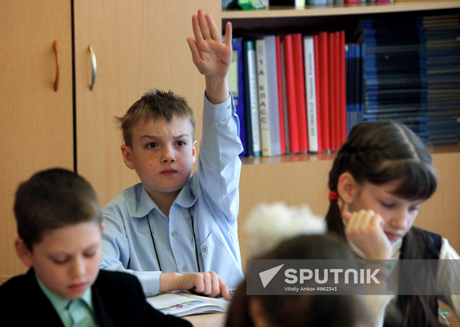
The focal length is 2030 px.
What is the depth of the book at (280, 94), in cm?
526.5
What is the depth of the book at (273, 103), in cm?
526.3
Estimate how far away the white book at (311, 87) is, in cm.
526.0
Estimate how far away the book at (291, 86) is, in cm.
526.0
